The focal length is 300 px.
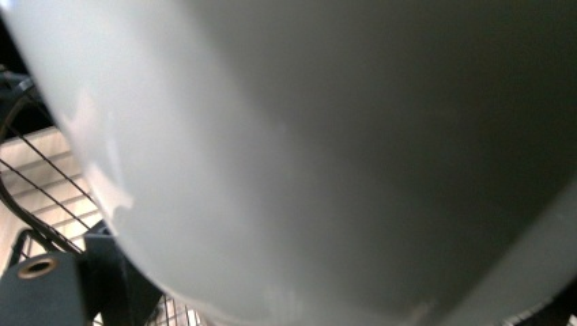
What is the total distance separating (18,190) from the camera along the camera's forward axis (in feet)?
1.012

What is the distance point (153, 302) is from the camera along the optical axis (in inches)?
3.05

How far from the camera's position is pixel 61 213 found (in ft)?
0.914

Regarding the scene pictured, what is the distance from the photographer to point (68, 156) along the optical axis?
1.113 ft

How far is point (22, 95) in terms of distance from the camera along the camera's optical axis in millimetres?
275

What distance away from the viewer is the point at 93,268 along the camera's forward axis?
0.068 meters

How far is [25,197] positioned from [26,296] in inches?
12.96

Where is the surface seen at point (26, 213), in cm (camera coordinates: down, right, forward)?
(2.4, -12.1, 13.6)

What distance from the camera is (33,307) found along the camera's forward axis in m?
0.052

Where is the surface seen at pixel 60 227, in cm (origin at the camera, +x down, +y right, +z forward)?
(5.9, -20.7, 26.7)

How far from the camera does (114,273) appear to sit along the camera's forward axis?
0.068 m

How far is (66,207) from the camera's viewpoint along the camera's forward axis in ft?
0.931

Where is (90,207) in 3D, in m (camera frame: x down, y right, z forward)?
(0.043, -0.189, 0.281)

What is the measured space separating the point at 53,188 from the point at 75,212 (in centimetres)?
5.5
